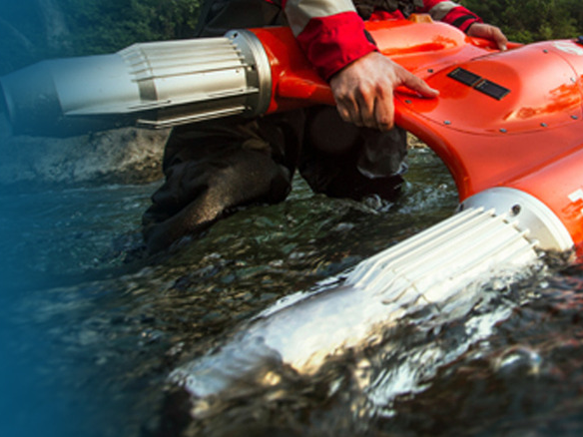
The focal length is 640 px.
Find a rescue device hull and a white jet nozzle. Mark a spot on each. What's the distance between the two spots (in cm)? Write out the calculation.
Rescue device hull: pixel (481, 125), depth ≈ 96.9 cm
White jet nozzle: pixel (142, 86), depth ≈ 91.5 cm
Offset in the image plane ≈ 49.9 cm
Depth offset = 96.9 − 91.5 = 5.4 cm
Straight-line distance = √(offset in the image plane² + depth offset²) = √(49.9² + 5.4²) = 50.2 cm
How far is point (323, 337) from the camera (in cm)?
60.8
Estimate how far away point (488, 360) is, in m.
0.600
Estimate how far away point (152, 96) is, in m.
0.919
